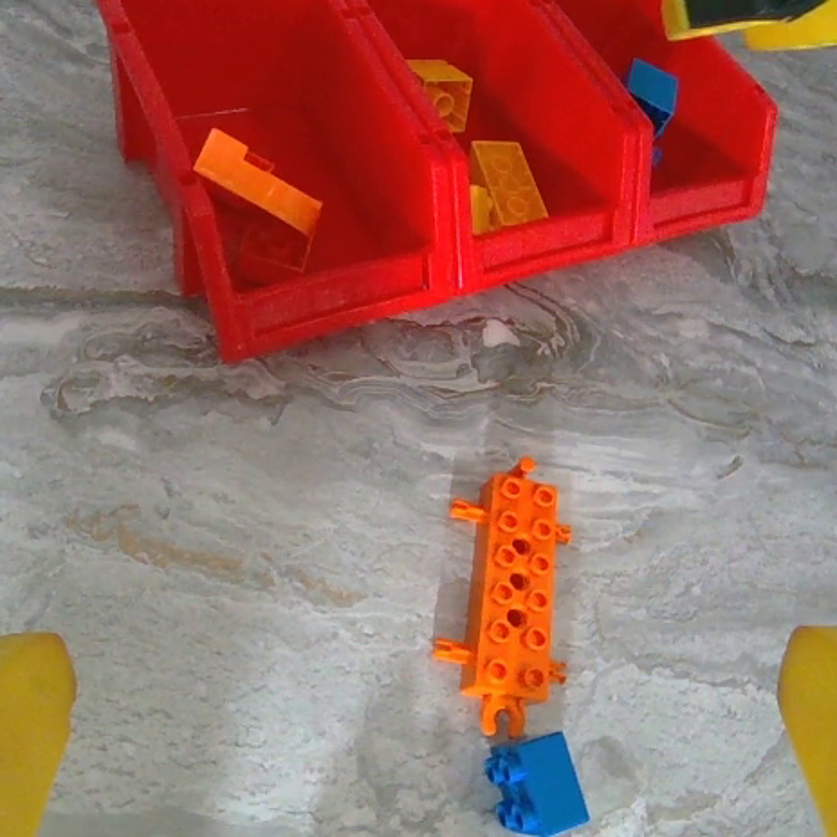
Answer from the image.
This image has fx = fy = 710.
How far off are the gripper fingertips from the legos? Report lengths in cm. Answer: 22.4 centimeters
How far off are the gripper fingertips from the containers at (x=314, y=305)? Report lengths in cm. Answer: 24.5 centimeters
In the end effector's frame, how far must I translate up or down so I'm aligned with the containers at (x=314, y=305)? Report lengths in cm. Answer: 2.6 centimeters down
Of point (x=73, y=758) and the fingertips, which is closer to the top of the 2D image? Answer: the fingertips
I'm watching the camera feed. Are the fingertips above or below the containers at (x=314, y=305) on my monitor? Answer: below
